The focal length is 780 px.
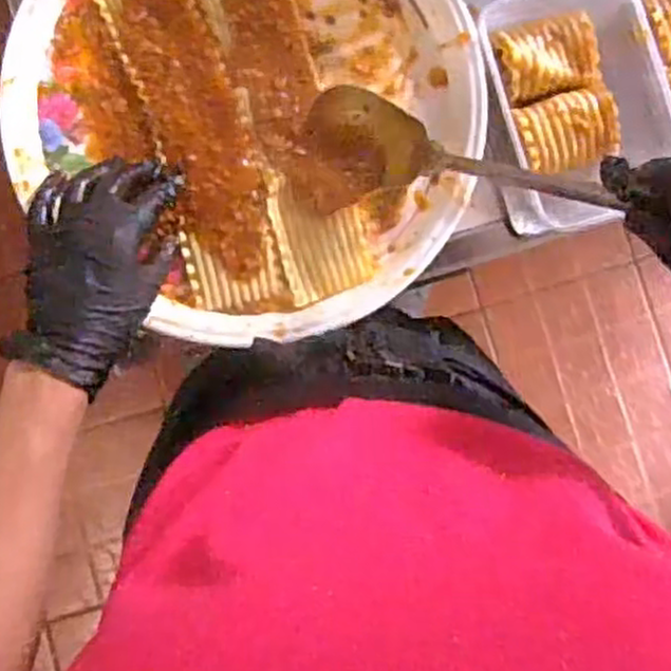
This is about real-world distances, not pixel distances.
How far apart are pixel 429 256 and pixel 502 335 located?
97.5 centimetres

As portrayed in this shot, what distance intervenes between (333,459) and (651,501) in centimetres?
133.0

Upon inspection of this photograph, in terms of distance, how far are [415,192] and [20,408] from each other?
323 mm

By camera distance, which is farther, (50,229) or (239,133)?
(239,133)

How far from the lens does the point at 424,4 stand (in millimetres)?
575

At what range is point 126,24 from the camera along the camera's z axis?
543 millimetres

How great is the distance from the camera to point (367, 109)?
559mm

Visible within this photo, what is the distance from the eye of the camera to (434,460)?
15.06 inches

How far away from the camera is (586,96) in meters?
0.573

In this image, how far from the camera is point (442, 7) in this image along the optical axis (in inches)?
22.33

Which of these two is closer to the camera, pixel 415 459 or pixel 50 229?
pixel 415 459

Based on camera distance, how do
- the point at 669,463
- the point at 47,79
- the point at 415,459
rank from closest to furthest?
the point at 415,459, the point at 47,79, the point at 669,463

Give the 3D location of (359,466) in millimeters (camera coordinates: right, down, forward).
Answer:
(9, 58, 384)

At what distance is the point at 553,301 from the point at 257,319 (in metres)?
1.028

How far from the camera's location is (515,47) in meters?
0.562

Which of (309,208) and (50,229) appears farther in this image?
(309,208)

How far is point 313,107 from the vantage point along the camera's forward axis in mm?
568

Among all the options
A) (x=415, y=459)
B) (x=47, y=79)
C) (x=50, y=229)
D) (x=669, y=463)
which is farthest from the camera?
(x=669, y=463)

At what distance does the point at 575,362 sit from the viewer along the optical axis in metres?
1.521

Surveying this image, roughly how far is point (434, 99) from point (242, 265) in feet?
0.652

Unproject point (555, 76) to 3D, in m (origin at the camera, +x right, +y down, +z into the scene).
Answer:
(0.161, -0.194, 0.572)

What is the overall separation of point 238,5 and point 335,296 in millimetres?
234

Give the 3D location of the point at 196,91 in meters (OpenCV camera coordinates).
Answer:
(-0.106, -0.185, 0.561)
